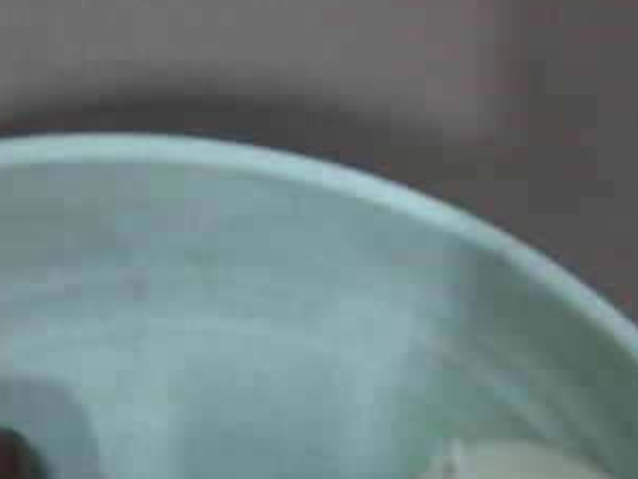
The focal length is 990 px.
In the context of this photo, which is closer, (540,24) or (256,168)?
(256,168)

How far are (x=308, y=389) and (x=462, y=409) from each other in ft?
0.080

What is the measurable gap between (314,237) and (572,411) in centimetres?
4.8

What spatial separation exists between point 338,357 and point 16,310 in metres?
0.047

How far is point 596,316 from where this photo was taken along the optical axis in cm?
13.0

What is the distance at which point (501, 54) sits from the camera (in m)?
0.149

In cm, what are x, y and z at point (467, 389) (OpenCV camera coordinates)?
(2.3, 2.3, 15.2)

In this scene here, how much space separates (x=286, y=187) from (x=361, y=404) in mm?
43

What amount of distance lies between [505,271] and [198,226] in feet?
0.139

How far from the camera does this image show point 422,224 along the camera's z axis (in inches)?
5.04

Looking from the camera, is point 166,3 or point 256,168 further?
point 166,3

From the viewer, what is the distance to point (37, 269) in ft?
0.482

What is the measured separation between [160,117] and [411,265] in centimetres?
4.3

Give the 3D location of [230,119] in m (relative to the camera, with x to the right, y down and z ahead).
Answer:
(-0.013, -0.018, 0.151)

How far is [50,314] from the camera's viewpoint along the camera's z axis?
0.151 m

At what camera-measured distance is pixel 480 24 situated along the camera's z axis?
0.148 metres

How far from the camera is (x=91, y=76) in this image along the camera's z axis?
0.151 metres

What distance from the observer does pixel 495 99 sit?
5.91 inches

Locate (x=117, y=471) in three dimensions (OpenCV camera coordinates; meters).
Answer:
(-0.031, 0.036, 0.158)

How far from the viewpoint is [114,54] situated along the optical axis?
150mm
